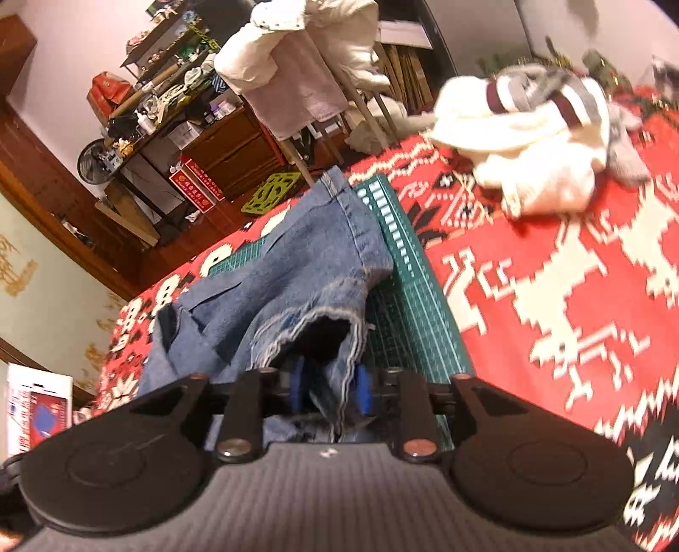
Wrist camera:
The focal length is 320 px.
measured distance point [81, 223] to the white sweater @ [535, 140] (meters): 2.75
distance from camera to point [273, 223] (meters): 0.46
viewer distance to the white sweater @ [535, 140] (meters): 0.20
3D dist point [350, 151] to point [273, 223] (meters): 1.21
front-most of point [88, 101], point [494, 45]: point [494, 45]
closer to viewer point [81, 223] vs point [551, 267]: point [551, 267]
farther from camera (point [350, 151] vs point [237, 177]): point [237, 177]
